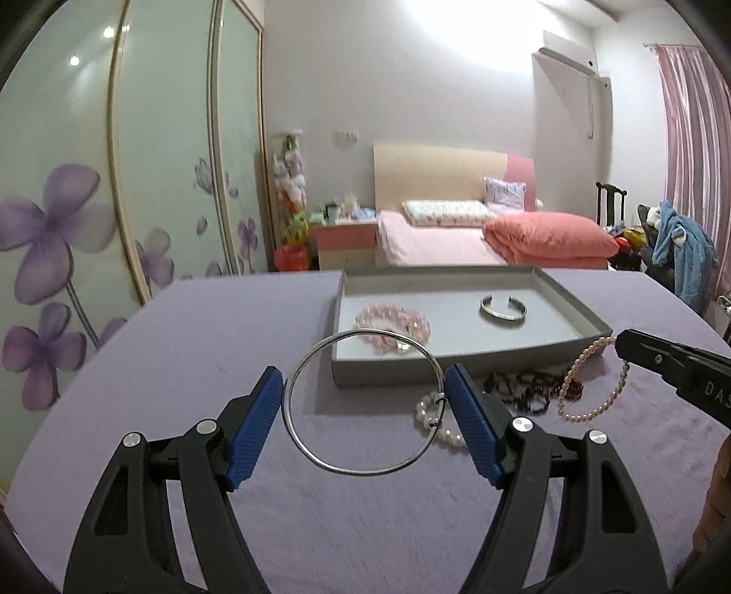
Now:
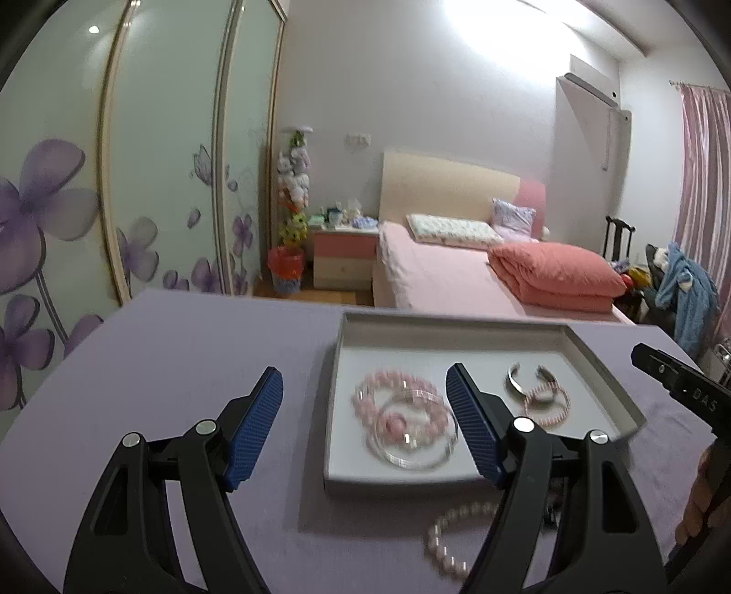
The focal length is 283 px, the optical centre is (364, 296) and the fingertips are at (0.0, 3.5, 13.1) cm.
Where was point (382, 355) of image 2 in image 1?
[377, 298]
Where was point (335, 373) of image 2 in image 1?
[337, 314]
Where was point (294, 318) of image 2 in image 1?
[302, 283]
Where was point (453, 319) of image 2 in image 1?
[437, 266]
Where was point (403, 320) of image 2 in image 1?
[391, 271]
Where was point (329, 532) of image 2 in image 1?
[339, 413]
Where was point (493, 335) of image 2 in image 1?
[470, 277]
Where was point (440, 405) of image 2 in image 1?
[423, 322]
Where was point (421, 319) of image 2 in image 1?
[406, 269]
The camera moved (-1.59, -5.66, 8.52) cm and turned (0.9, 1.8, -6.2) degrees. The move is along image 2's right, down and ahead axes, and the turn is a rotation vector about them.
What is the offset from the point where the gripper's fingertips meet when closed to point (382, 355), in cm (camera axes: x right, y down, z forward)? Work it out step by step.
Same point in image 1: (377, 298)
Lens distortion: small
Without the rotation = (377, 298) rotated by (-0.9, -1.8, 6.2) degrees = (368, 303)
Shift in y = 303 - 355 = -52 px
Pixels from centre = 303 - 296 = 7 px
Depth = (focal length * move down - pixels from centre * move ahead) / shift = (283 * (-5.66) - 7 * 8.52) / (-52) = (-1601.78 - 59.64) / (-52) = -1661.42 / (-52) = 32.0 cm
Right of the camera = (x - centre x) * depth / focal length = (382 - 364) * 32.0 / 283 = 2.0 cm
Down from the camera = (y - centre y) * depth / focal length = (355 - 296) * 32.0 / 283 = 6.7 cm
From the fingertips = (right, down, depth) - fingertips = (2.0, 6.7, 32.0) - (0.0, 3.5, 13.1) = (2.0, 3.2, 18.9) cm
Between the fingers? no
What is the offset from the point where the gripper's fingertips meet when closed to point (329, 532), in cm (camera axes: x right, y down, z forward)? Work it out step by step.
Same point in image 1: (339, 413)
Lens distortion: too large to triangulate
Depth by eye ~ 13.6 cm
Right of the camera ~ -2.3 cm
Down from the camera ~ 15.5 cm
From the fingertips = (right, down, depth) - fingertips = (-2.3, 15.5, 13.6) - (0.0, 3.5, 13.1) = (-2.3, 12.0, 0.5) cm
Between the fingers? no
